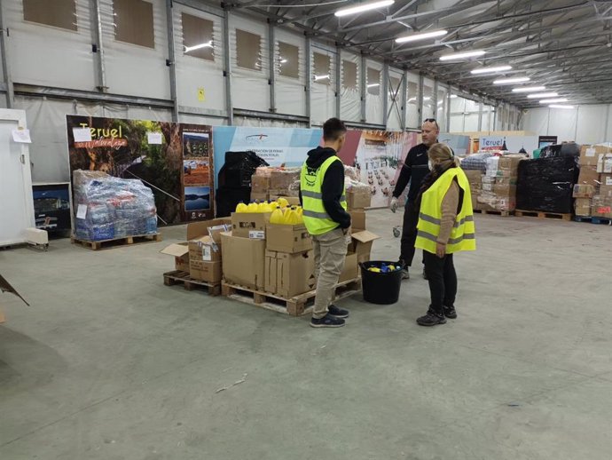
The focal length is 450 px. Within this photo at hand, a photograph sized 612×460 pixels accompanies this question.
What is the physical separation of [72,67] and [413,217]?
22.5 feet

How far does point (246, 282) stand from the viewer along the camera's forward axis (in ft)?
14.3

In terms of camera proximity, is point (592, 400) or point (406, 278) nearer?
point (592, 400)

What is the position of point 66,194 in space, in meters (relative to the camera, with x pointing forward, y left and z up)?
(7.59, 4.06, 0.60)

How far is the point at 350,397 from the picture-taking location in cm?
261

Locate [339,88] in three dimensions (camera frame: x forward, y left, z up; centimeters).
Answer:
(1425, -106, 452)

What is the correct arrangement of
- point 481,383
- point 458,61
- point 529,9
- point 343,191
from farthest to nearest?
point 458,61 > point 529,9 > point 343,191 > point 481,383

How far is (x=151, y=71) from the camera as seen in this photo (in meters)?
9.40

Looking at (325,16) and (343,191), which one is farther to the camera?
(325,16)

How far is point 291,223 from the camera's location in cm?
393

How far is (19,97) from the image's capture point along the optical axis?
24.6 ft

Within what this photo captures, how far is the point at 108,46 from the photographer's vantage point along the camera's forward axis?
8602mm

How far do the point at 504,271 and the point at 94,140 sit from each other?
6835 mm

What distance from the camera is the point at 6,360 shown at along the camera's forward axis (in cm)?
310

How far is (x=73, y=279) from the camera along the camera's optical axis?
516 cm

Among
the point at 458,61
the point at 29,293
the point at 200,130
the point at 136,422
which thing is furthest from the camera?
the point at 458,61

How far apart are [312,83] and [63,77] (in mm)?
7188

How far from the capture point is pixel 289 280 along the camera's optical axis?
4.00 meters

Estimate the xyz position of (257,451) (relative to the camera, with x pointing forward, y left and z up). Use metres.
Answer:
(2.11, 0.23, -1.05)

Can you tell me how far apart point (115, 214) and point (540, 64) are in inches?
665

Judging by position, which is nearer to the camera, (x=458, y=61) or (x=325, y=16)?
(x=325, y=16)

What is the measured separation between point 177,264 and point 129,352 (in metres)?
1.91

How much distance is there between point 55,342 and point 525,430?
323 cm
